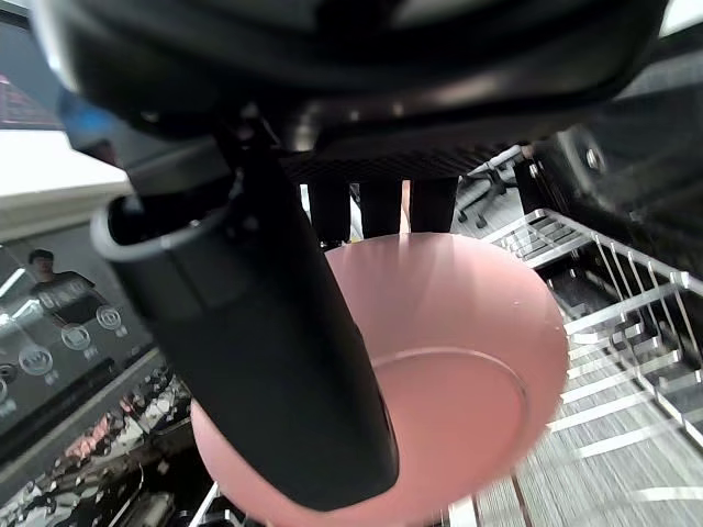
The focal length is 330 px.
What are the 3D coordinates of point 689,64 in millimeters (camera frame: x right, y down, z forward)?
(133, -83, 126)

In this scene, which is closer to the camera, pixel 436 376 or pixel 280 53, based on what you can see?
pixel 280 53

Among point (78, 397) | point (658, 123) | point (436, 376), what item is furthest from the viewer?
point (78, 397)

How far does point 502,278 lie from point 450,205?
0.104 ft

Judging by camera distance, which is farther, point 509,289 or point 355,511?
point 355,511

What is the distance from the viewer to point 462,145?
61 millimetres

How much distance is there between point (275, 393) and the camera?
56 millimetres

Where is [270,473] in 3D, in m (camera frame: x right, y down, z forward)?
(-0.017, 0.040, 0.065)

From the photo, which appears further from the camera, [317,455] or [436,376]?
[436,376]

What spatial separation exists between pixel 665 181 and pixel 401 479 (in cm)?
19.5

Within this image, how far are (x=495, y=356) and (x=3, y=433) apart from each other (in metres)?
0.228

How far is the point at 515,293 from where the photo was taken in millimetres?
103

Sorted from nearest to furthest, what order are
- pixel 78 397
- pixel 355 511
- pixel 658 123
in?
pixel 355 511
pixel 658 123
pixel 78 397

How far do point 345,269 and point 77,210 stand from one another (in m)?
0.232

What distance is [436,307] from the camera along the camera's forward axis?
0.095m

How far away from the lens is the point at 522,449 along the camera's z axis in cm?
12.5

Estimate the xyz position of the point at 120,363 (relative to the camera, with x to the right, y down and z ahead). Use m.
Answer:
(-0.156, 0.062, 0.220)

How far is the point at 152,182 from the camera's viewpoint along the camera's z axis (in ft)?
0.158

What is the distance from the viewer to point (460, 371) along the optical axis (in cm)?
9.8

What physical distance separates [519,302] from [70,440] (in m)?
0.239

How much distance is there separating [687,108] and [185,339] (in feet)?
0.679

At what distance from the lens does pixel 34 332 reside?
18.3 cm

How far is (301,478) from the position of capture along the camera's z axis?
2.63 inches
